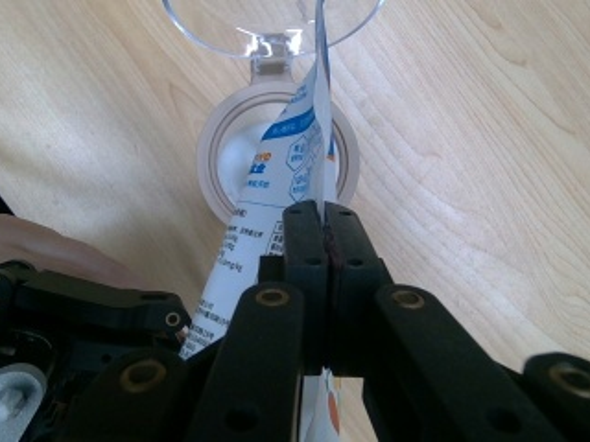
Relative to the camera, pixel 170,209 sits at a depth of 277 millimetres.
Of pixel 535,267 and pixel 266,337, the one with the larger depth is pixel 535,267.
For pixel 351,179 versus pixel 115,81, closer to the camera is pixel 351,179.
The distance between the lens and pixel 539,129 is 305 millimetres.
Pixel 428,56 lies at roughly 295 millimetres from the camera.
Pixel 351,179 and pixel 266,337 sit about 143 millimetres from each other.
